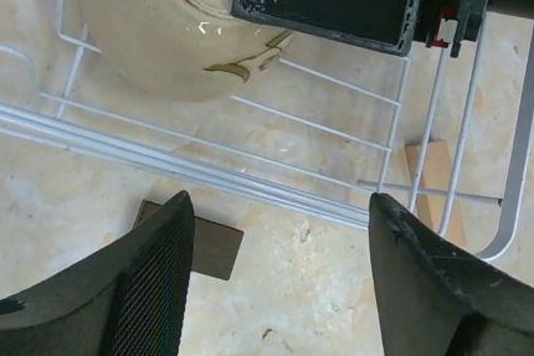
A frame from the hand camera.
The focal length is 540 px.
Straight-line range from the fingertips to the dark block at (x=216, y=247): 16.6 centimeters.
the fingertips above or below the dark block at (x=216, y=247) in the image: Above.
